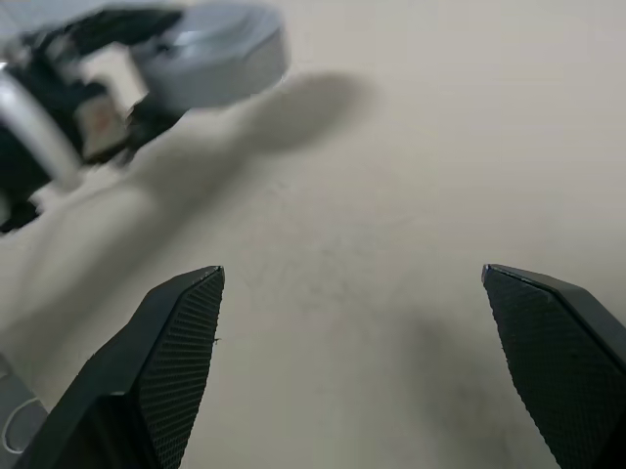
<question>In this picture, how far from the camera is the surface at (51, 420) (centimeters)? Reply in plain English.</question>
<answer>The distance between the camera and the surface at (51, 420) comes out to 5.3 cm.</answer>
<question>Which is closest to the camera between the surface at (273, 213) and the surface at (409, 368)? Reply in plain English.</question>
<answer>The nearer to the camera, of the surface at (273, 213) and the surface at (409, 368), is the surface at (409, 368).</answer>
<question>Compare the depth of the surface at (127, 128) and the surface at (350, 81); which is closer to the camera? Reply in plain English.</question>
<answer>Weighing the surface at (127, 128) against the surface at (350, 81) for camera distance, the nearer is the surface at (127, 128).</answer>
